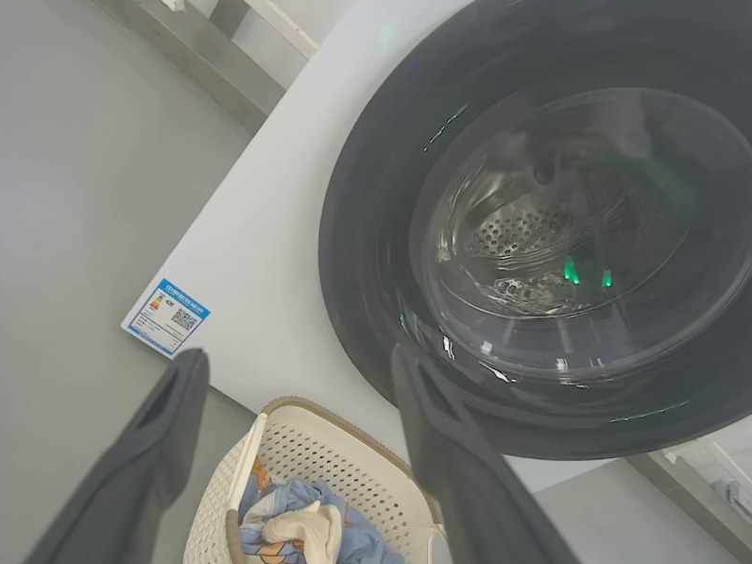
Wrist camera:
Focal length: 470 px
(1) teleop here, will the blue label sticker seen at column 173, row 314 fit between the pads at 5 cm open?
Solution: no
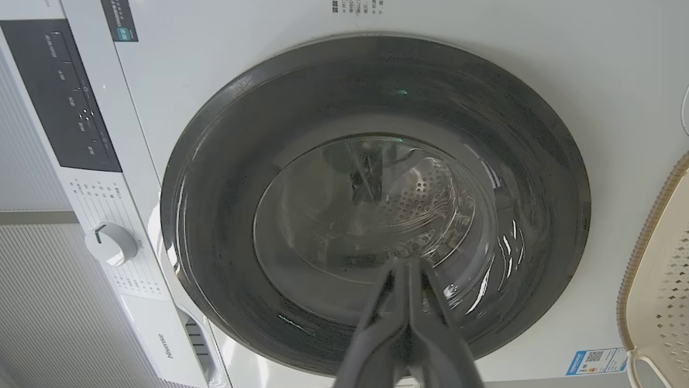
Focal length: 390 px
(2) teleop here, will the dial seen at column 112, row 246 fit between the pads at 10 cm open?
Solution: yes
